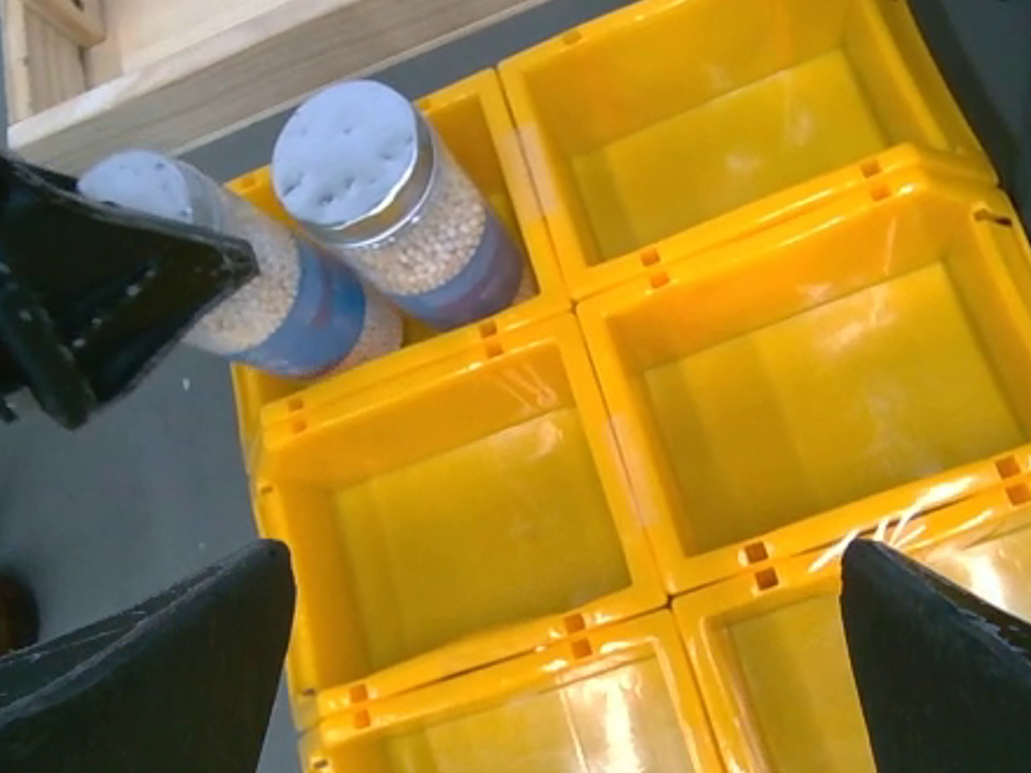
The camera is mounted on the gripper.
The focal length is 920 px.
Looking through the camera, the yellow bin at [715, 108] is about 44.9 centimetres away.
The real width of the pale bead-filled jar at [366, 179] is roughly 5.3 centimetres.
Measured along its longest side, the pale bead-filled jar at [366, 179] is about 10.6 centimetres.
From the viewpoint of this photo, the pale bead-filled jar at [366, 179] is 30.7 centimetres away.
